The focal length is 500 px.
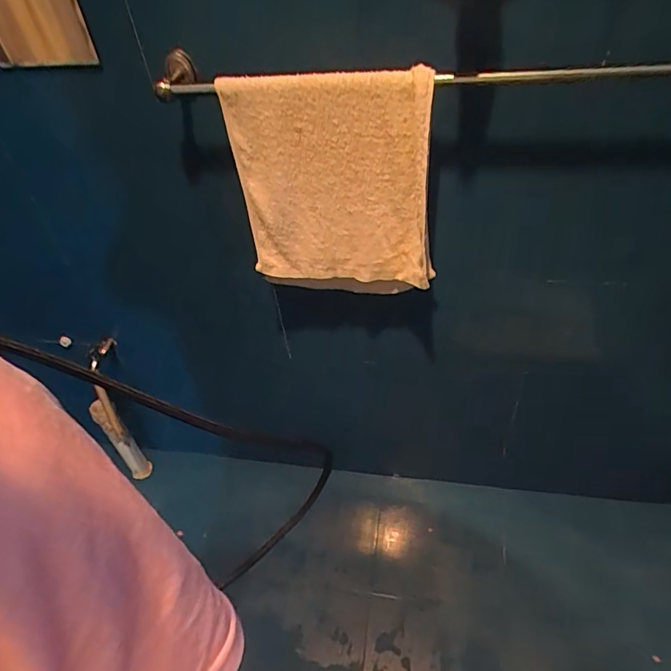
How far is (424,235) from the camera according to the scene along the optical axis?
30.85 inches

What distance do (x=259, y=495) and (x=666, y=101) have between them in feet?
4.382

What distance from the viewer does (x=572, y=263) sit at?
111.5 centimetres

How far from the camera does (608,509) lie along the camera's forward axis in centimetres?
133.0

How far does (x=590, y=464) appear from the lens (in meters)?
1.516

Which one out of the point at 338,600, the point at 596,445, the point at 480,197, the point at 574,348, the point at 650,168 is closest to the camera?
the point at 650,168

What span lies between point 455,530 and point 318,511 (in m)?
0.370

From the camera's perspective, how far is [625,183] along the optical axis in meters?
0.840

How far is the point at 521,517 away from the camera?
4.369 ft

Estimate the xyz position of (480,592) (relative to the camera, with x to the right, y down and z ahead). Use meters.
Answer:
(0.354, 0.626, 1.224)

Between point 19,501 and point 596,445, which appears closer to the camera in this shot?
point 19,501

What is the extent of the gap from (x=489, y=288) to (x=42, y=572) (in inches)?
48.26

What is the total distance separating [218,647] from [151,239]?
1036 millimetres

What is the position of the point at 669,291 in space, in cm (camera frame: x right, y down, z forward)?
(74.0, -9.8, 111.3)

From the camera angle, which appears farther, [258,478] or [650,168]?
[258,478]

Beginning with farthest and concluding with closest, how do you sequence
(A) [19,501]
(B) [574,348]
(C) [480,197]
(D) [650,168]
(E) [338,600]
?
(B) [574,348], (E) [338,600], (C) [480,197], (D) [650,168], (A) [19,501]

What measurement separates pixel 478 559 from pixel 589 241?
0.816m

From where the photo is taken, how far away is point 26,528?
139mm

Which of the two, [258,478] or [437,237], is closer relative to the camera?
[437,237]

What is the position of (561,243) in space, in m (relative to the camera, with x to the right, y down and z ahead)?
(0.473, -0.194, 1.053)

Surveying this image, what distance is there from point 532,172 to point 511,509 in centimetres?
91.3

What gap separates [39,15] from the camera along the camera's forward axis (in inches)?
56.95

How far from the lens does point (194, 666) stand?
234mm
